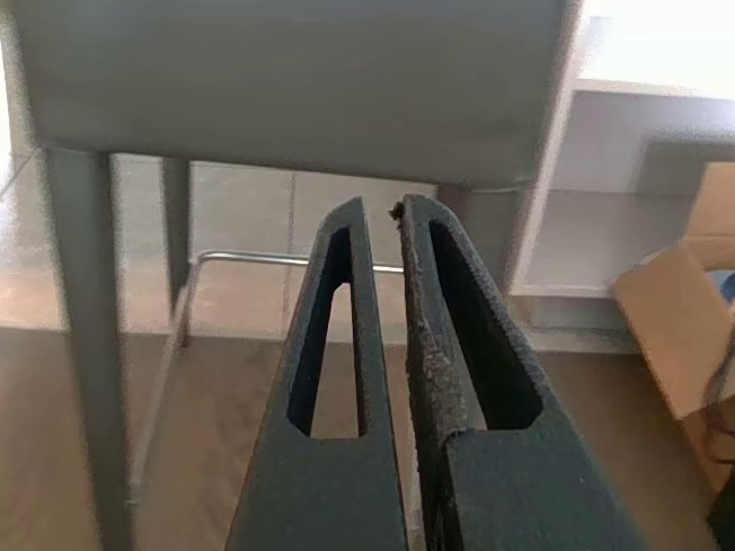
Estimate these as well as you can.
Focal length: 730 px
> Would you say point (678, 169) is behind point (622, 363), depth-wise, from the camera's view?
yes
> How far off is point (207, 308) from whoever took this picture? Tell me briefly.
It's roughly 1182 millimetres from the lens.
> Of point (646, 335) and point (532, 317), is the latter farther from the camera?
yes
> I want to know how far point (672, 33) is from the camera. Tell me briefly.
About 1108 millimetres.
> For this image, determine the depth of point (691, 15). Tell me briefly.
The camera is 1181 millimetres from point (691, 15).
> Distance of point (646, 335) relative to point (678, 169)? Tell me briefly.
My estimate is 527 millimetres.
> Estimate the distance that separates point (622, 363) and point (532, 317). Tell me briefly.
They're about 151 millimetres apart.
